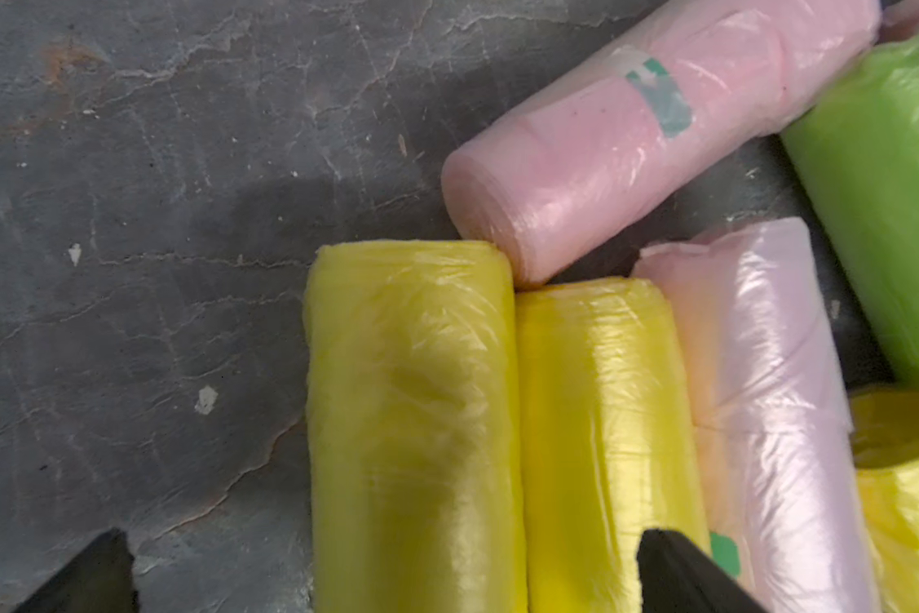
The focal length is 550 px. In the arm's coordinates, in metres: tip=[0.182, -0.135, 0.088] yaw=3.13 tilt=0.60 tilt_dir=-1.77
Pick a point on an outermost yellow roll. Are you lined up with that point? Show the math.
Outermost yellow roll: at (411, 461)
Spot straight below the gripper: (361, 504)
Offset right in the picture ≈ 0.012 m
Offset up in the picture ≈ 0.009 m
Picture right, in the arm's axes = (cos(yaw), sin(yaw)) = (cos(3.13), sin(3.13)) = (-1.000, 0.012)
Picture up, in the arm's axes = (-sin(yaw), cos(yaw)) = (-0.012, -1.000)
Move = offset right × picture right + offset up × picture up = 0.012 × (-1.000, 0.012) + 0.009 × (-0.012, -1.000) = (-0.012, -0.009) m
New position = tip + move = (0.182, -0.135) + (-0.012, -0.009) = (0.170, -0.144) m
Length of the move = √((-0.012)² + (-0.009)²) = 0.015 m
Lined up (within 0.02 m)? 0.015 < 0.02, so yes
